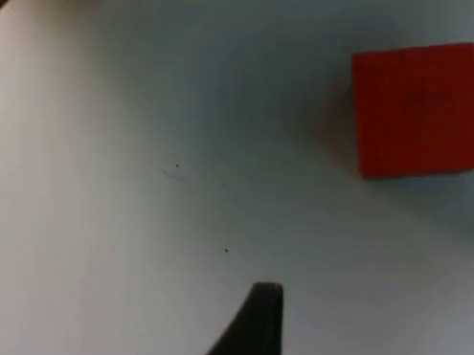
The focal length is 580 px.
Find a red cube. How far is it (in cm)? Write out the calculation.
Position in the image: (419, 123)
Endpoints: (413, 48), (424, 174)
Size in the image = √((424 − 413)² + (174 − 48)²) = 126 px
Actual size ≈ 5.1 cm
Depth = focal length × actual size / size in the image = 580 × 5.1 / 126 = 23.5 cm
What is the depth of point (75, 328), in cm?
28.5
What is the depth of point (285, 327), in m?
0.276
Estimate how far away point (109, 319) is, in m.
0.284
